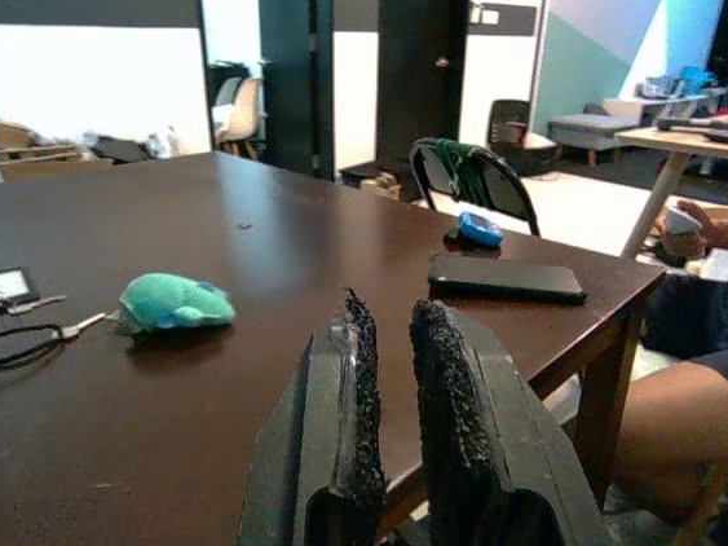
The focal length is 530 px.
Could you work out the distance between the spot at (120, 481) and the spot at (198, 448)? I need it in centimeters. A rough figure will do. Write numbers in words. Five centimetres.
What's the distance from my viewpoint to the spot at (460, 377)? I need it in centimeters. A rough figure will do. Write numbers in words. Eight centimetres.
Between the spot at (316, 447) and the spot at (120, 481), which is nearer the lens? The spot at (316, 447).
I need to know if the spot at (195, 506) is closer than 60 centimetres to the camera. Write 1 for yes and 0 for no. 1
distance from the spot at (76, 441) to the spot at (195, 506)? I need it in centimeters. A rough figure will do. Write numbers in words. Eleven centimetres.
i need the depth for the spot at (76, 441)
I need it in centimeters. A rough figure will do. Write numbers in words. Thirty-four centimetres.
